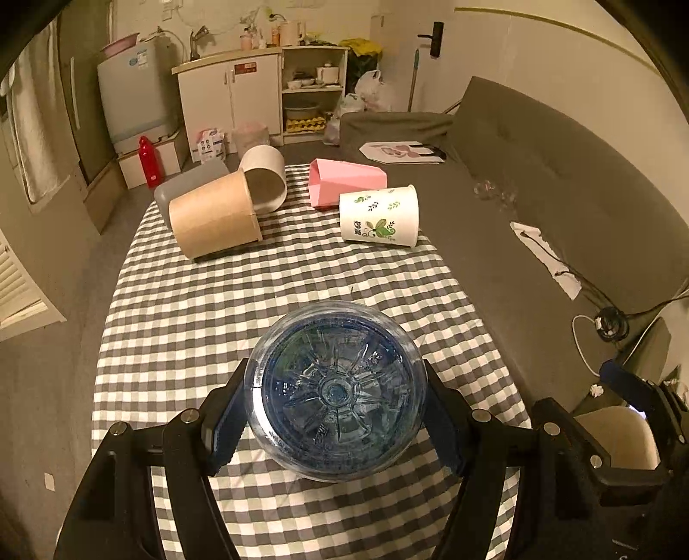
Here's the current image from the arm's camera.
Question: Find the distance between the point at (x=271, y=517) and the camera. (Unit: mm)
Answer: 128

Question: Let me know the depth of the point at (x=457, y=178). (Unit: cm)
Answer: 87.8

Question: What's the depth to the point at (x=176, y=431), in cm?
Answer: 6.2

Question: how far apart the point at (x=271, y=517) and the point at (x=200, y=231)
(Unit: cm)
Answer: 25.7

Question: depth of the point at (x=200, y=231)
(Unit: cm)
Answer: 23.6

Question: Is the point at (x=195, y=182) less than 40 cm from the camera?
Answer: Yep.

